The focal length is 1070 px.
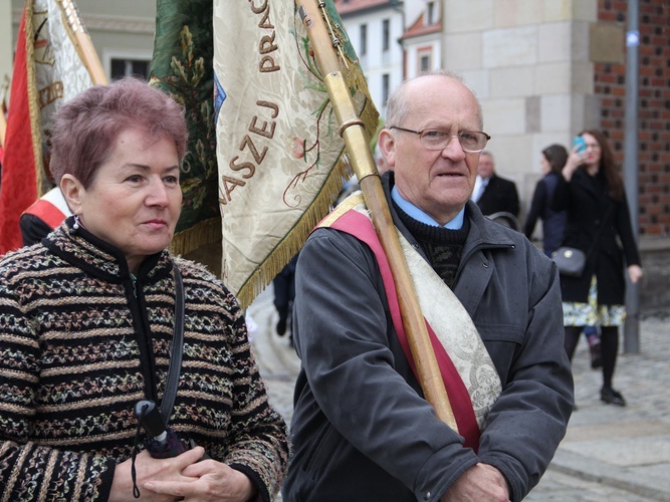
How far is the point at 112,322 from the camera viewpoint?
2.33 meters

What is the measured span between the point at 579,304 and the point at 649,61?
214 inches

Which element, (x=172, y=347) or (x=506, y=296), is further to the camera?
(x=506, y=296)

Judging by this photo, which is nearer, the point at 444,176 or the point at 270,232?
the point at 444,176

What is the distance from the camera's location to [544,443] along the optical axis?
277 centimetres

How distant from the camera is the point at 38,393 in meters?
2.25

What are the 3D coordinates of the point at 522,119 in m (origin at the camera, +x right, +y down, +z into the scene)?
(2.03, -1.42, 11.52)

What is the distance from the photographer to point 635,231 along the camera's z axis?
11140 mm

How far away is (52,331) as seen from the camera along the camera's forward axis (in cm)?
226

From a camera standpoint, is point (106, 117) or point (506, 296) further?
point (506, 296)

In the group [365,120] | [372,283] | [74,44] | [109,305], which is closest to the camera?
[109,305]

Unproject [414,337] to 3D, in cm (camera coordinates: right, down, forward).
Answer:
(21, 22, 276)

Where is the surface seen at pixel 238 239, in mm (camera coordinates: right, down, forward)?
(-338, -40, 3730)

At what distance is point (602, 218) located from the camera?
314 inches

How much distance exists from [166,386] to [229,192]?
144 cm

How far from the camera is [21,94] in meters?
4.84

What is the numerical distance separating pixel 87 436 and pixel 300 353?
823 mm

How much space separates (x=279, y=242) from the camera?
368 cm

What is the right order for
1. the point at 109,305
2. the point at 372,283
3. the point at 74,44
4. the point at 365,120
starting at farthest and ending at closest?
the point at 74,44, the point at 365,120, the point at 372,283, the point at 109,305

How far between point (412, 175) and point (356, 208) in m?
0.19

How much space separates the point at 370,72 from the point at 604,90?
2663 inches

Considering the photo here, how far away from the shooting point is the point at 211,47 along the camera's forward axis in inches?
157

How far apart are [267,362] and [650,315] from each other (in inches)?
191
